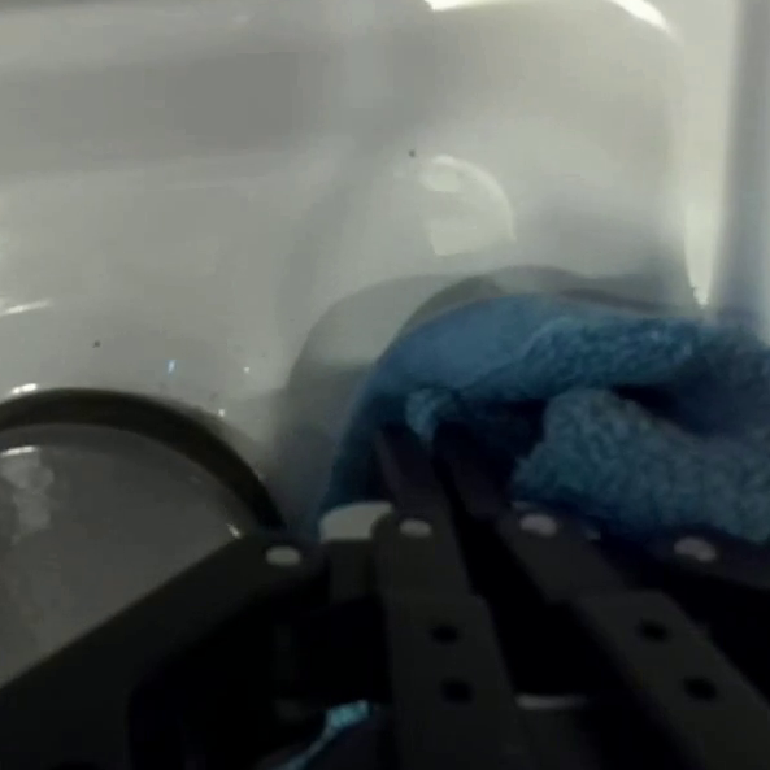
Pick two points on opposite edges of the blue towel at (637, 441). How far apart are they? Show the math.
Real size: about 3.5 cm
Opposite edges: (623, 535), (657, 316)
Size in the image = sqrt((657 - 623)^2 + (535 - 316)^2) = 222 px
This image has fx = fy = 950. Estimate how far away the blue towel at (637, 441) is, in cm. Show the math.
Depth = focal length * real size / size in the image = 950 * 3.5 / 222 = 15.0 cm
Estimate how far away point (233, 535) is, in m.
0.17
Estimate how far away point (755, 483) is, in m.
0.13
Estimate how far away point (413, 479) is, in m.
0.14
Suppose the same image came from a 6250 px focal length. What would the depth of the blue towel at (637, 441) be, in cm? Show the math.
Depth = focal length * real size / size in the image = 6250 * 3.5 / 222 = 98.5 cm
